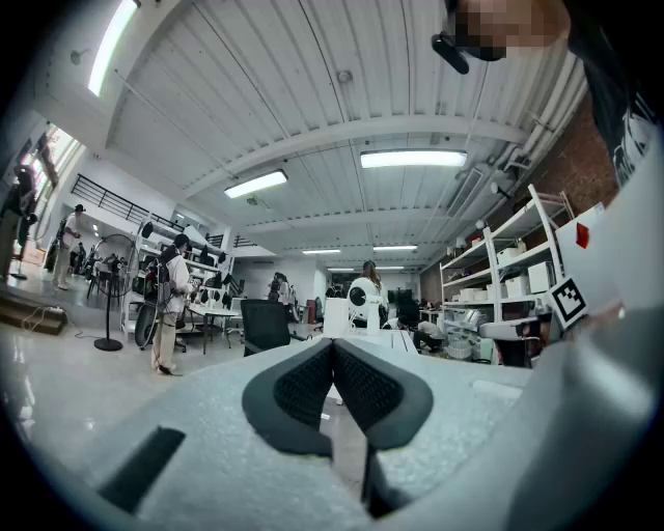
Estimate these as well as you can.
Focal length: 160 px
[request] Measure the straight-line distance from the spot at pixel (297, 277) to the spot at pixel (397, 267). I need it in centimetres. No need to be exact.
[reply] ~389 cm
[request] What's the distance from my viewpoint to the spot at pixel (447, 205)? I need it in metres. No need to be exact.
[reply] About 2.78 m.
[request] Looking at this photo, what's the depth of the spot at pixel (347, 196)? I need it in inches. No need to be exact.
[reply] The depth is 113 in.
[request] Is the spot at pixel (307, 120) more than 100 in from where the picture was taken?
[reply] nope
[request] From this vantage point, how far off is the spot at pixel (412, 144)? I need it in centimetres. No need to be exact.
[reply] 164 cm from the camera.
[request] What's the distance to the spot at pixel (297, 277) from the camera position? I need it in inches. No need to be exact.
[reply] Approximately 240 in.
